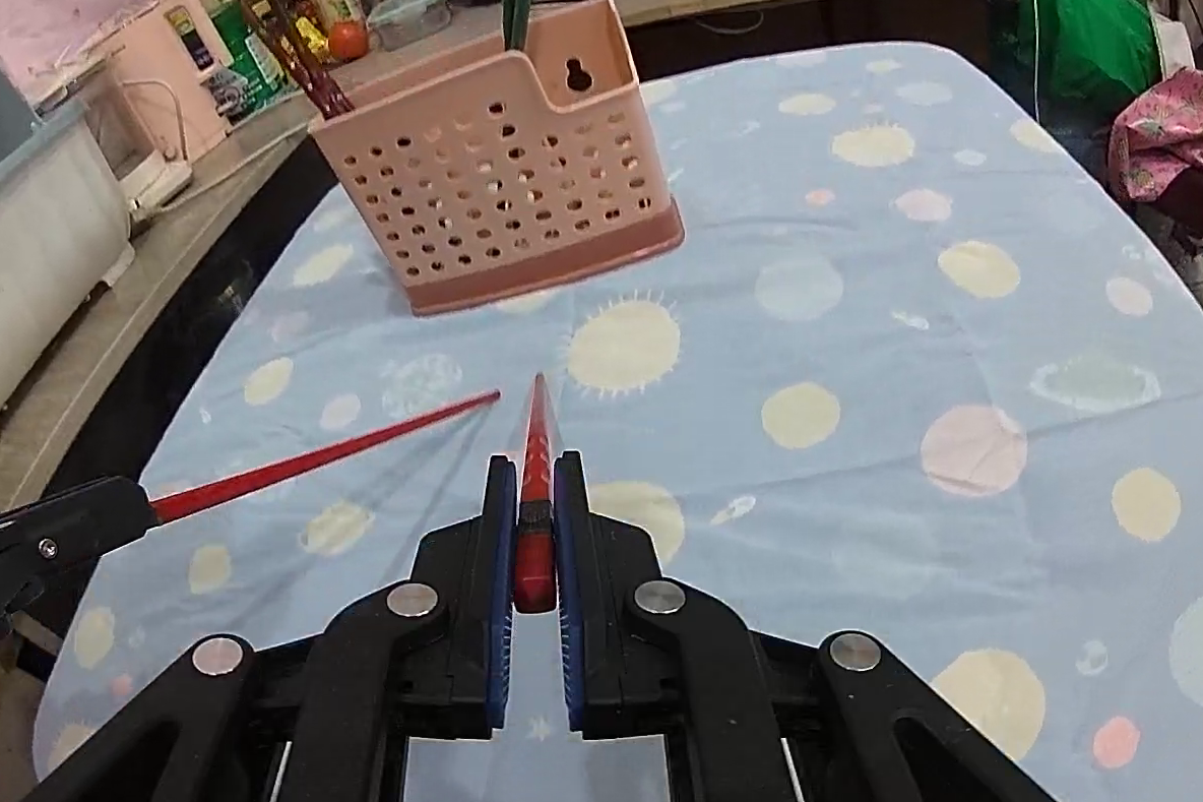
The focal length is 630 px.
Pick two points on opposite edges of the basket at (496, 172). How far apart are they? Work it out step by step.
Real span: about 16.0 cm
Opposite edges: (456, 47), (534, 288)
Span in the image = sqrt((534 - 456)^2 + (288 - 47)^2) = 253 px
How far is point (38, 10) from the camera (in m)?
0.65
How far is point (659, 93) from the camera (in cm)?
56.4
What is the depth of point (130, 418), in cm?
71.9
